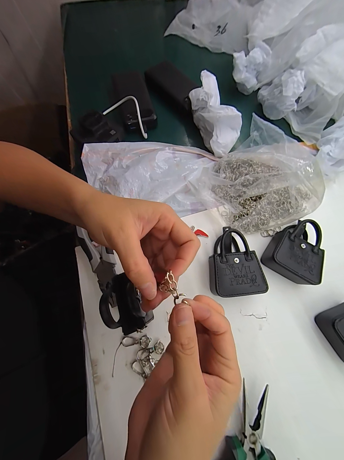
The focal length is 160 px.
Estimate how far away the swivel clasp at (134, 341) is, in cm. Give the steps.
Edge pixels: (120, 344), (151, 340)
Actual size ~ 4.6 cm
Size in pixels = sqrt((151 - 120)**2 + (344 - 340)**2) = 31 px
Distance from the camera = focal length * actual size / size in pixels = 160 * 4.6 / 31 = 23.7 cm
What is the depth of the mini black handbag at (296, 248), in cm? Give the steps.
Edge pixels: (304, 219), (304, 284)
Actual size ~ 10.7 cm
Size in pixels = 284 - 219 = 65 px
Distance from the camera = focal length * actual size / size in pixels = 160 * 10.7 / 65 = 26.3 cm
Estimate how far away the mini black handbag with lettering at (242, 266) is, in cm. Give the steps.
Edge pixels: (229, 226), (229, 297)
Actual size ~ 11.2 cm
Size in pixels = 297 - 226 = 71 px
Distance from the camera = focal length * actual size / size in pixels = 160 * 11.2 / 71 = 25.2 cm
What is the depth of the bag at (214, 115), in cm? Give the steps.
Edge pixels: (204, 70), (221, 157)
Actual size ~ 17.2 cm
Size in pixels = sqrt((221 - 204)**2 + (157 - 70)**2) = 89 px
Distance from the camera = focal length * actual size / size in pixels = 160 * 17.2 / 89 = 30.9 cm
